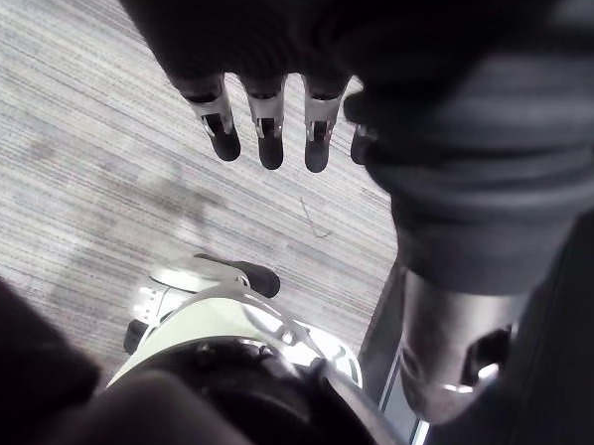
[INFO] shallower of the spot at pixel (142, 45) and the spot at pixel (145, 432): spot at pixel (145, 432)
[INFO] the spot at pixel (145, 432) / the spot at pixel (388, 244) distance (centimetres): 70
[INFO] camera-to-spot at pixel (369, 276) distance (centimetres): 69
